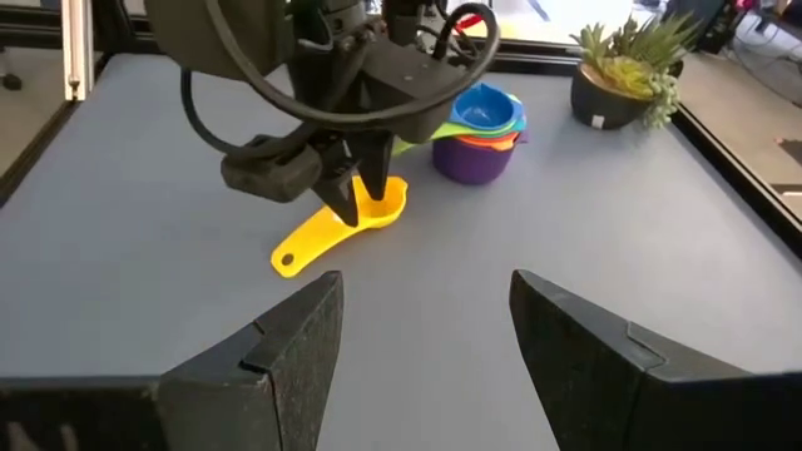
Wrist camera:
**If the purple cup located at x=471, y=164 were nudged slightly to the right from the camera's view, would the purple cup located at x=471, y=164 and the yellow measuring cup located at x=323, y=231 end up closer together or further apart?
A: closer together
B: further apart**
B: further apart

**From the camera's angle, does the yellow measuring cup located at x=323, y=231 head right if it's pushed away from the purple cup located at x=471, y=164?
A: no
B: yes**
A: no

